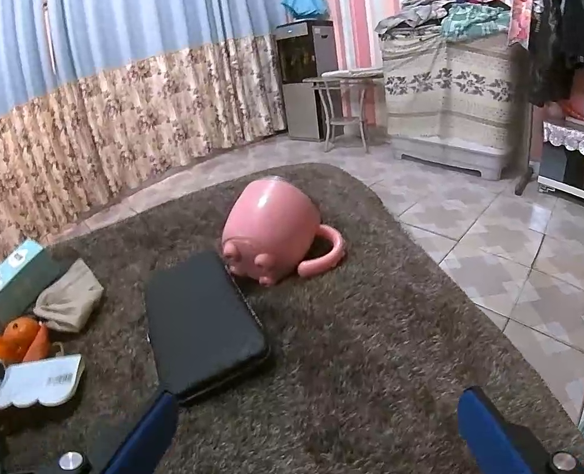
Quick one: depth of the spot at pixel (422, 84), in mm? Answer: about 1715mm
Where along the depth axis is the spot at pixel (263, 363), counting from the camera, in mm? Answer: about 219mm
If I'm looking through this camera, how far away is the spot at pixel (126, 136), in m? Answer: about 2.179m
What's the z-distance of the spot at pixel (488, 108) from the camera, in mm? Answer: about 1503mm
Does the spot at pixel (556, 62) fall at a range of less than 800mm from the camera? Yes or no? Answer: no
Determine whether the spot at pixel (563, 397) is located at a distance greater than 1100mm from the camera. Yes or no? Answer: no
